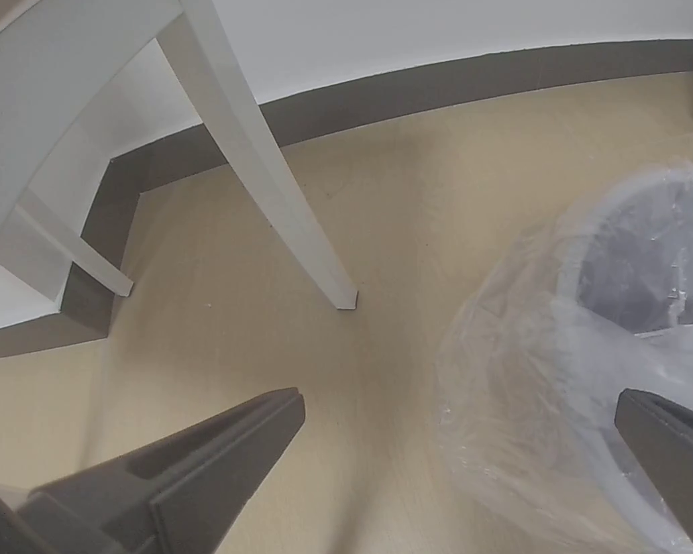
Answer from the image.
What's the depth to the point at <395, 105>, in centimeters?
Approx. 55.7 centimeters.
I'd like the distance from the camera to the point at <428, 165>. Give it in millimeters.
Approx. 509 millimeters.
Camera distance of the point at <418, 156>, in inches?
Approx. 20.6 inches.
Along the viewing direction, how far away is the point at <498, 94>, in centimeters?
Approx. 53.9 centimeters.
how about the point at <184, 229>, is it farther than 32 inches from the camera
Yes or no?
No.
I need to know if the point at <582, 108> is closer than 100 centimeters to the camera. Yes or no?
Yes.
